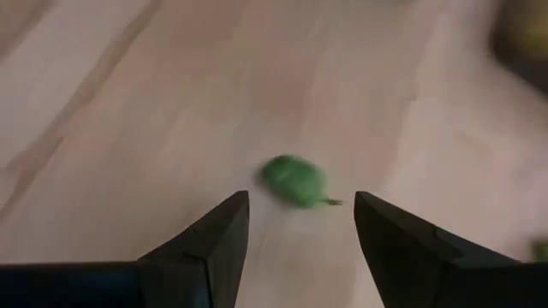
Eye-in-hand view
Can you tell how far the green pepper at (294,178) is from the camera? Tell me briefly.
151 mm.
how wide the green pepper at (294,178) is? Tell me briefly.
I'd estimate 24 mm.
